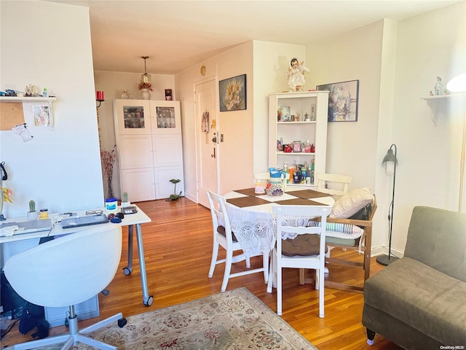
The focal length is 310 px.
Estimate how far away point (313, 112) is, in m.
3.84
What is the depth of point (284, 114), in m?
3.90
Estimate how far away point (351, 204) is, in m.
2.60
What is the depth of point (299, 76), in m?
3.69
